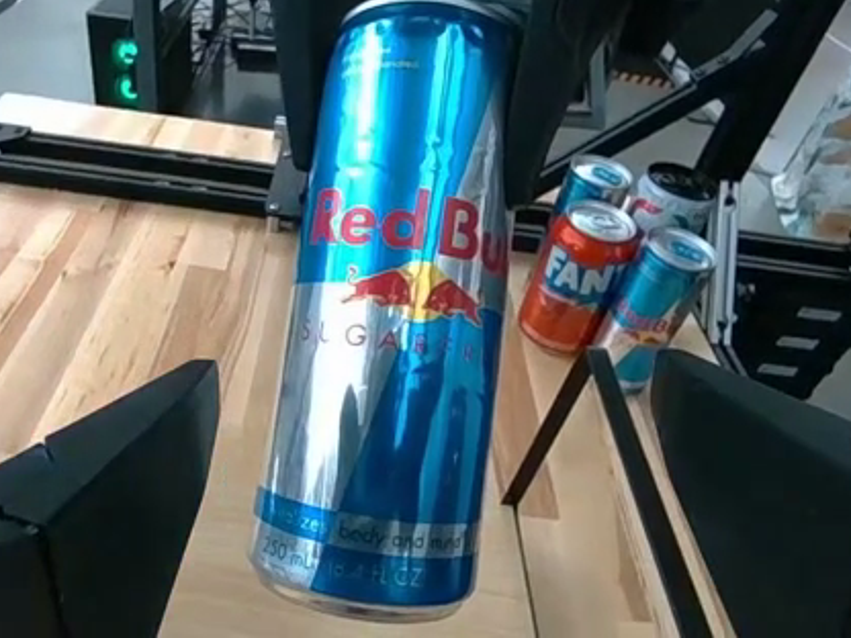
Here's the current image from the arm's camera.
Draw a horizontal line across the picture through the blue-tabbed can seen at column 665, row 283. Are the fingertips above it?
no
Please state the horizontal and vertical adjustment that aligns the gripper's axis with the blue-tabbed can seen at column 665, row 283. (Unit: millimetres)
206 millimetres to the right and 111 millimetres down
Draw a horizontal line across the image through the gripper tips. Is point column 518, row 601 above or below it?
below
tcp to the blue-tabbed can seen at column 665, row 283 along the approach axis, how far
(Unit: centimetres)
approximately 34.7 centimetres
